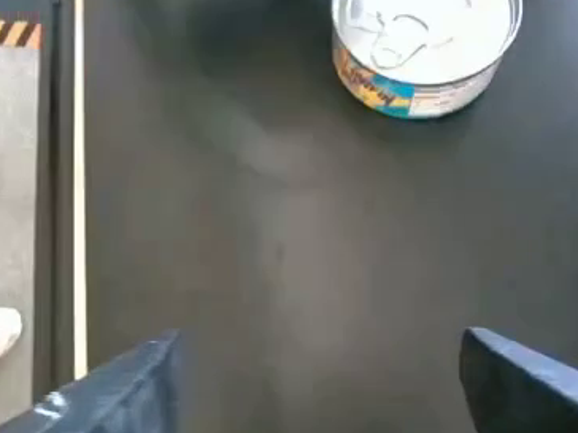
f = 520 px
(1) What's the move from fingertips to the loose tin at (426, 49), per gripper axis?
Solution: I'd say 0.054 meters right, 0.069 meters up and 0.167 meters forward.
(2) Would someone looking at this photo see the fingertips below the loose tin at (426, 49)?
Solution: Yes.
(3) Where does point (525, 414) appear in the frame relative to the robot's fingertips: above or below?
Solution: Point (525, 414) appears below the robot's fingertips in the frame.
